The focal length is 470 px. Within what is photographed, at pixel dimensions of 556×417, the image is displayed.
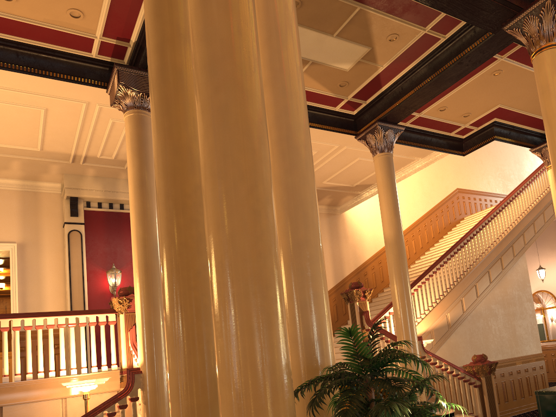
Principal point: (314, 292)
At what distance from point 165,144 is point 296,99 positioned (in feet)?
3.52

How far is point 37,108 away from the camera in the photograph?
737cm

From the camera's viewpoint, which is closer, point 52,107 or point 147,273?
point 147,273

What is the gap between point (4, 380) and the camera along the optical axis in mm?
6011

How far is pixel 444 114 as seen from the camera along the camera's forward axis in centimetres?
900

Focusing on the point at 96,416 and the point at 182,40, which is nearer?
the point at 182,40

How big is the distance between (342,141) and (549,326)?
38.2ft

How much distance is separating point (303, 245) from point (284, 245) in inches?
5.4

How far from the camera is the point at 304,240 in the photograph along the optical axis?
3.32 meters

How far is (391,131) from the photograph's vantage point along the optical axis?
8.45 metres

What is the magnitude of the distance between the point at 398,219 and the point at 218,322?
6595 mm

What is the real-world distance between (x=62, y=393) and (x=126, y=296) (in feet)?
5.08

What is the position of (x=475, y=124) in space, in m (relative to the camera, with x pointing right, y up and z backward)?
(3.21, 3.42, -9.57)

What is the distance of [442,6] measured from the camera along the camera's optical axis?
18.6 ft

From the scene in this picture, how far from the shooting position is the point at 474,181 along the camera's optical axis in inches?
713

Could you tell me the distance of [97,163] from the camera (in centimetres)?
950

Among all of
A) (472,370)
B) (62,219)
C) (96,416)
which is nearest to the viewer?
(96,416)

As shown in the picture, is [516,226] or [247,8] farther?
[516,226]

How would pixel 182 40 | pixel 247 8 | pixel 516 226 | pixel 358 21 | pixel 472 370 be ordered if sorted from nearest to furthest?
1. pixel 247 8
2. pixel 182 40
3. pixel 358 21
4. pixel 472 370
5. pixel 516 226

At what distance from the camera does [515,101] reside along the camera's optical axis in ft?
29.0

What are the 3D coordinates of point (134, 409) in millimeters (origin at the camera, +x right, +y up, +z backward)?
(-2131, -1392, -5614)

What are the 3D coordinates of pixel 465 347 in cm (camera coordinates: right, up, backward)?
(343, -125, -1071)

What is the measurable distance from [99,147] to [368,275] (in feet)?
27.3
